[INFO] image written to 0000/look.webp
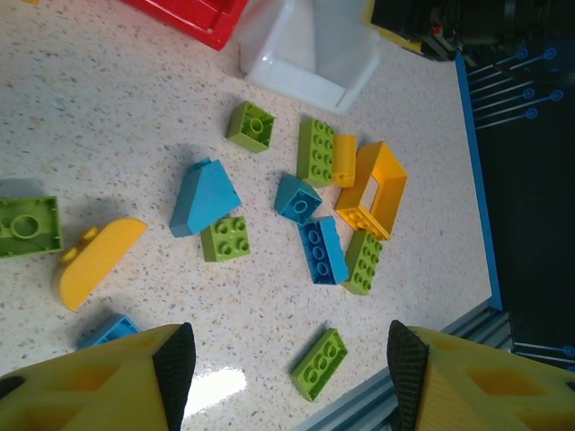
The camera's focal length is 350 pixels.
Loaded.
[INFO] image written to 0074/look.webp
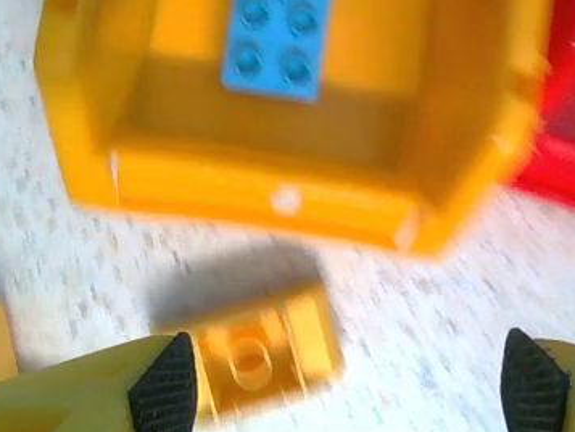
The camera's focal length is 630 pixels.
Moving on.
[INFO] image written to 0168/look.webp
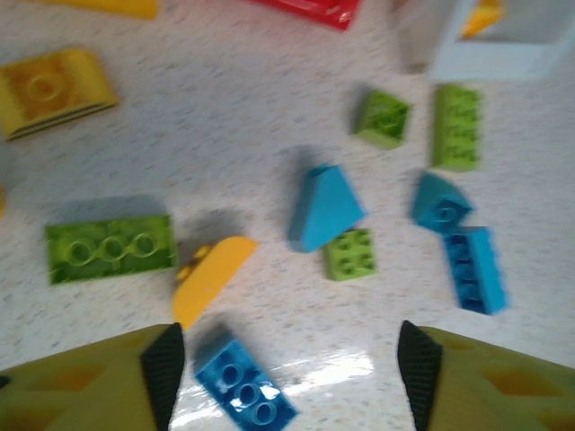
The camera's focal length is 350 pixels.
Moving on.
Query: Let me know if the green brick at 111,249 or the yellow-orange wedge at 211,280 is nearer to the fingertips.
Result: The yellow-orange wedge
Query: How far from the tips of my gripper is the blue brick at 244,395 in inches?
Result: 5.4 inches
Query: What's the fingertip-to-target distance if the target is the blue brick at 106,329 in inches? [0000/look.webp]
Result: 6.4 inches
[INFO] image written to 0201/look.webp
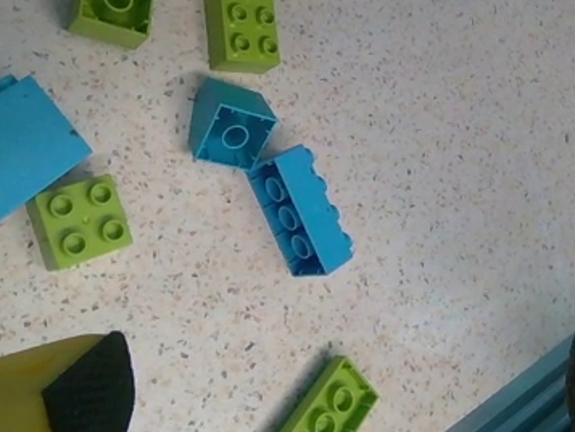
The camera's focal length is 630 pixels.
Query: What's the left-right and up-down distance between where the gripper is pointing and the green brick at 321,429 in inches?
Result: Left by 0.6 inches / down by 7.9 inches
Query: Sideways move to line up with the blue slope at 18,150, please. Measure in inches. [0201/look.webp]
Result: Left by 4.9 inches
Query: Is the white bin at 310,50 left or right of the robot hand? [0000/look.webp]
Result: Right
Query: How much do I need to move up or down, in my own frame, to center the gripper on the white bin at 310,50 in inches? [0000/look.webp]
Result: Up by 2.4 inches
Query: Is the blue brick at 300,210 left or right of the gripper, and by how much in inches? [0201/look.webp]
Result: Left by 1.0 inches
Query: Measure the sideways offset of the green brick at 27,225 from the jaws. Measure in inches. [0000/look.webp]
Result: Left by 5.7 inches
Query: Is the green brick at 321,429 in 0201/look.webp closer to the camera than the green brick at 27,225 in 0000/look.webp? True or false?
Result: False
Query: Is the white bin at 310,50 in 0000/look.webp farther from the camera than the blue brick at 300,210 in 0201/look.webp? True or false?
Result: True
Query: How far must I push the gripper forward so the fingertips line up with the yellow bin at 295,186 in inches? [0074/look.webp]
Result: 3.6 inches
